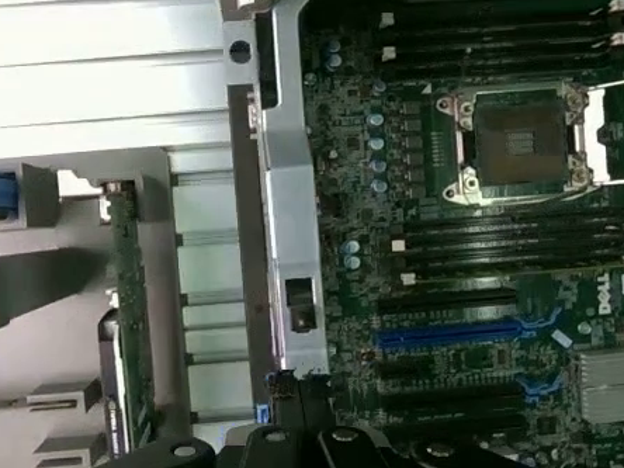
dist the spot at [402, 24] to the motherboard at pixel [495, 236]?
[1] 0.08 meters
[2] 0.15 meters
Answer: 2
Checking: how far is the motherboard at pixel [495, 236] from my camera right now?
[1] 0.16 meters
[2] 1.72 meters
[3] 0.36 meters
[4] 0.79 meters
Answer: 3
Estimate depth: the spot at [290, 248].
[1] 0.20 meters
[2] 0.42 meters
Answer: 1
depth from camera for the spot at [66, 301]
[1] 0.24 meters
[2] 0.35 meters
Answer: 2
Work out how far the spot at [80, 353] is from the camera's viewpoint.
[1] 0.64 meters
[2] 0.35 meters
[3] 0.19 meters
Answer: 2
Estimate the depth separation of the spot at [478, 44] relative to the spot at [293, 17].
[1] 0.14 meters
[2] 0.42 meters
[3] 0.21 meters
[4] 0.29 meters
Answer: 1
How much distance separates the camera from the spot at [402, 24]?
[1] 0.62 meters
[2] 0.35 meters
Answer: 2
